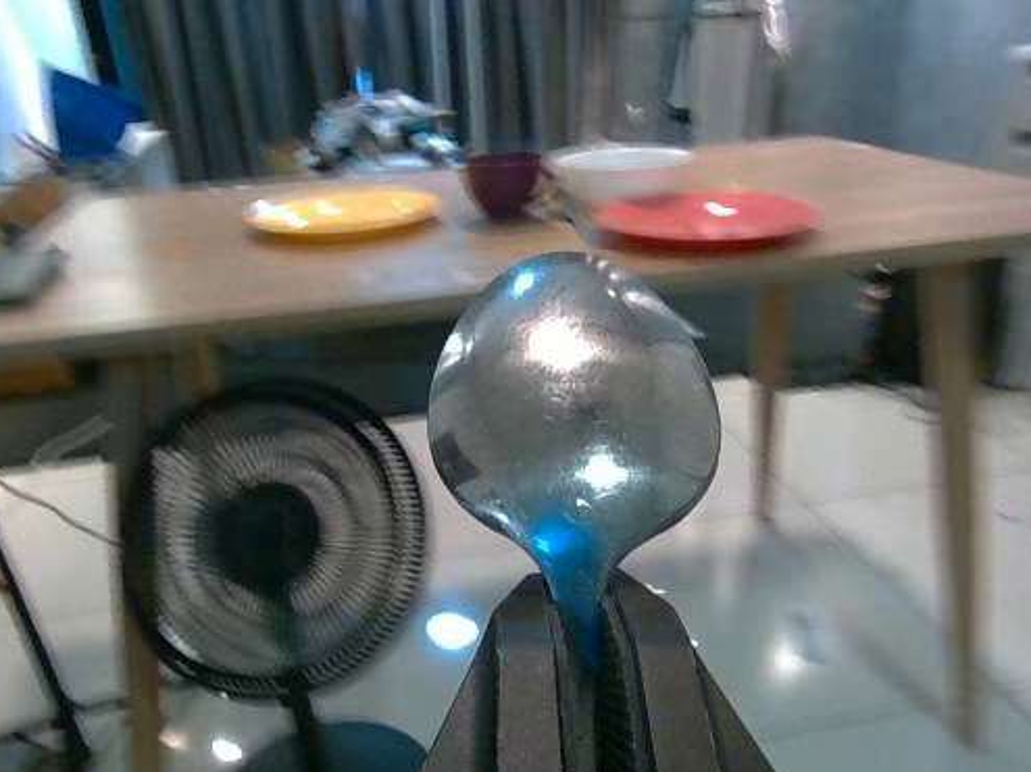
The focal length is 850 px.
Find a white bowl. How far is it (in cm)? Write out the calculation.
Pixel: (602, 171)
Edges: (552, 173), (686, 173)
Apparent size = 686 − 552 = 134 px
Actual size ≈ 14.5 cm
Distance from the camera = focal length × actual size ÷ apparent size = 850 × 14.5 ÷ 134 = 92.0 cm
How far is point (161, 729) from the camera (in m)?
0.876
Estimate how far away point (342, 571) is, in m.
0.819
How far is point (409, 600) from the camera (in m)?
0.840
